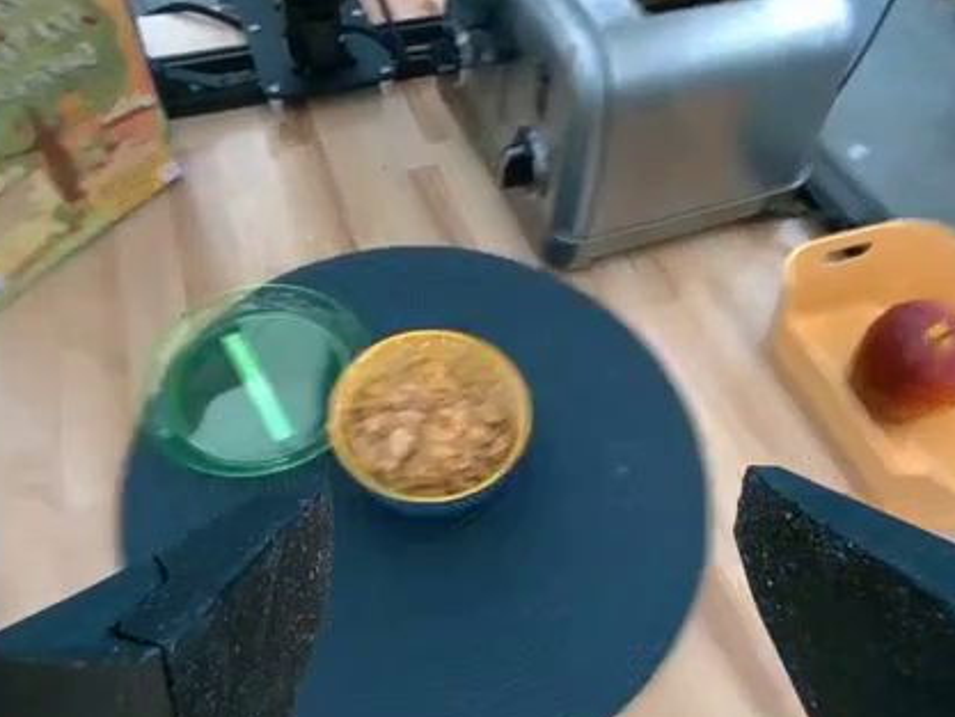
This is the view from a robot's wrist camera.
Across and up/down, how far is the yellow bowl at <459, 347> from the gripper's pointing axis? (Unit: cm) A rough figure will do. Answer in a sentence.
The in-plane displacement from the gripper axis to the yellow bowl at <459, 347> amounts to 2 centimetres to the left and 11 centimetres down.
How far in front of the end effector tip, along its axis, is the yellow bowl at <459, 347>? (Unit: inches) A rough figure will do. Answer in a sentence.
The fingertips would draw even with the yellow bowl at <459, 347> after a forward move of 14 inches.
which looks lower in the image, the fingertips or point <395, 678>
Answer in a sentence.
Point <395, 678> is lower in the image.
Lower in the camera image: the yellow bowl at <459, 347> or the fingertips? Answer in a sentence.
In the camera image, the fingertips appear lower than the yellow bowl at <459, 347>.
